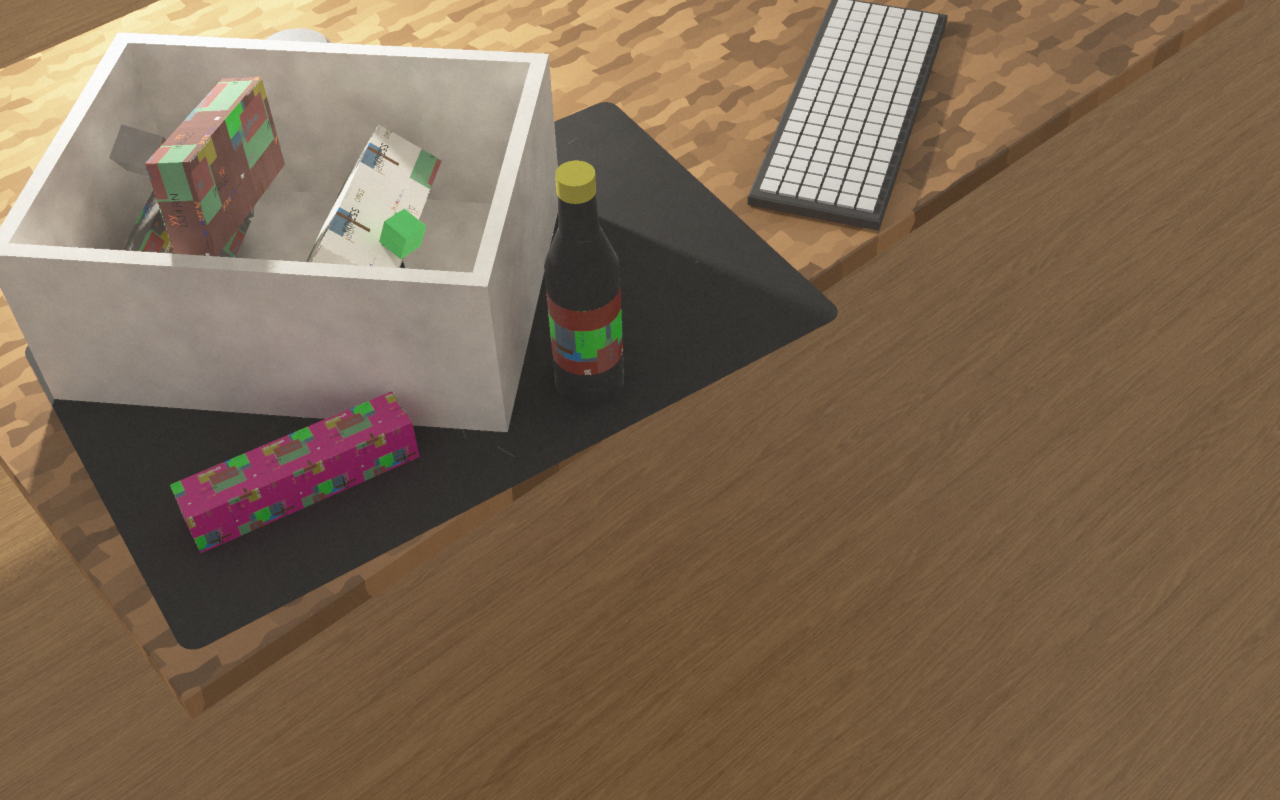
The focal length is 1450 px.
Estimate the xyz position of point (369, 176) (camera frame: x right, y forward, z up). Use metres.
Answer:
(-0.235, 1.258, 0.194)

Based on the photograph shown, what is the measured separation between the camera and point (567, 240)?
3.675 ft

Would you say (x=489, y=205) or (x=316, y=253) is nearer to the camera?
(x=316, y=253)

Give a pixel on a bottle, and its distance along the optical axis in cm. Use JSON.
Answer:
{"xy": [583, 295], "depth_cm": 114.2}

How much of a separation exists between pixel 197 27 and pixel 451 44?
0.293 metres

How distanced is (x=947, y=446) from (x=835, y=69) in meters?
0.906

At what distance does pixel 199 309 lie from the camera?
1153 millimetres

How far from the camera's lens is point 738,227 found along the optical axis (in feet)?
4.558

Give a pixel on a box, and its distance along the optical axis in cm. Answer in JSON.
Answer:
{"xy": [216, 166], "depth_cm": 115.2}

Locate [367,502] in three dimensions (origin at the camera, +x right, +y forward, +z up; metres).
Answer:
(-0.221, 1.177, -0.083)

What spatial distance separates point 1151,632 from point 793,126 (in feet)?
3.321

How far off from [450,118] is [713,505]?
3.306ft

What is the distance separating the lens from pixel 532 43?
62.95 inches

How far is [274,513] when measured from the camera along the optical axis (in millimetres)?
1160

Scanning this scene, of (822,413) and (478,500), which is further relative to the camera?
(822,413)

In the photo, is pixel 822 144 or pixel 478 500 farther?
pixel 822 144

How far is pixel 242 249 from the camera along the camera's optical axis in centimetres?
137.9

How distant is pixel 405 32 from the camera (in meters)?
1.618

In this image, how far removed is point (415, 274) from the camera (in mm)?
1107
